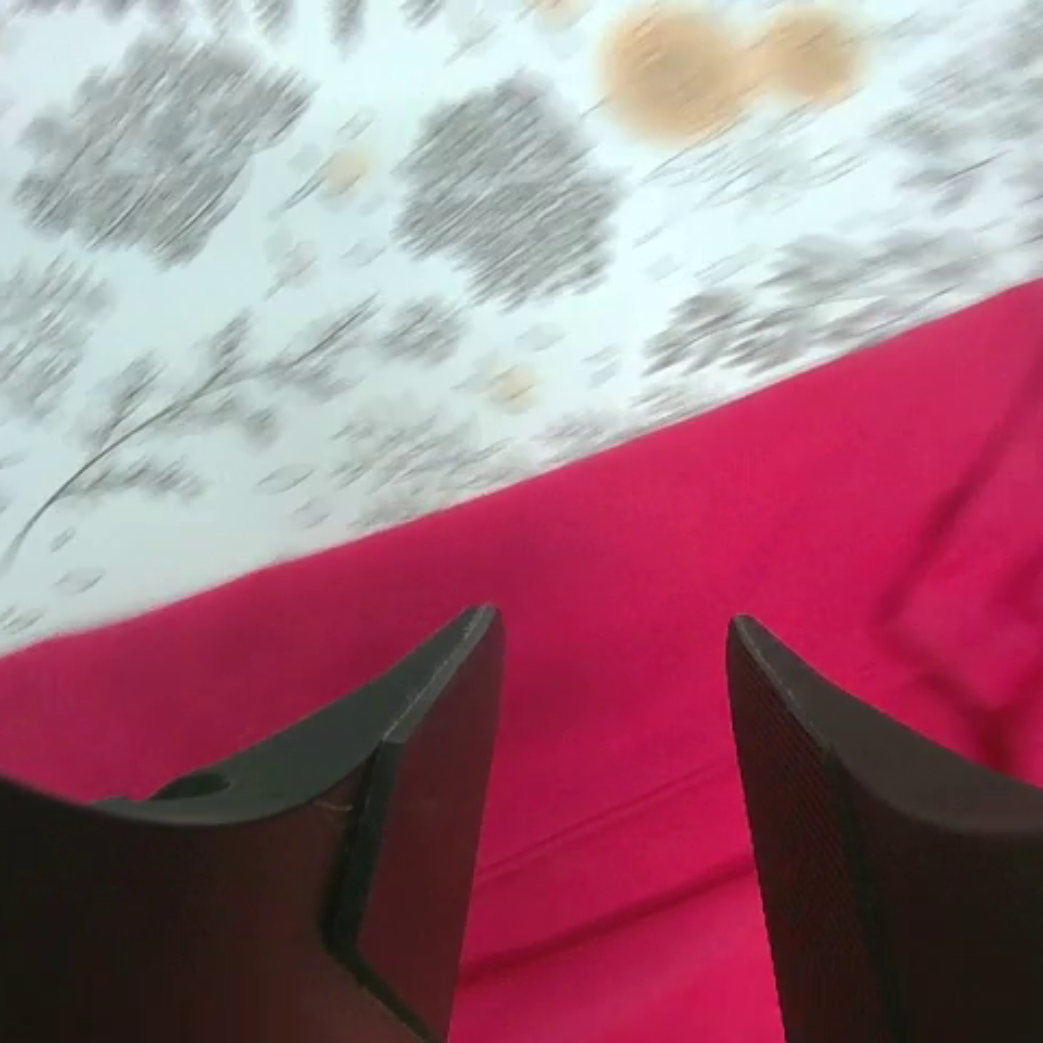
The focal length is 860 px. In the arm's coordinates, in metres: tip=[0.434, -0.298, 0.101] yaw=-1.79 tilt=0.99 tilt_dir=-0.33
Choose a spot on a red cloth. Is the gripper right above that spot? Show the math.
Red cloth: at (778, 509)
Where the gripper would land: (561, 627)
Gap right in the image ≈ 0.059 m
Gap up in the image ≈ 0.031 m
Image right, in the arm's axes = (cos(yaw), sin(yaw)) = (cos(-1.79), sin(-1.79)) = (-0.217, -0.976)
Image up, in the arm's axes = (-sin(yaw), cos(yaw)) = (0.976, -0.217)
Move = gap right × image right + gap up × image up = 0.059 × (-0.217, -0.976) + 0.031 × (0.976, -0.217) = (0.017, -0.064) m
New position = tip + move = (0.434, -0.298) + (0.017, -0.064) = (0.451, -0.362) m
Distance to move = √(0.017² + (-0.064)²) = 0.066 m
Lined up (within 0.02 m)? 0.066 ≥ 0.02, so no
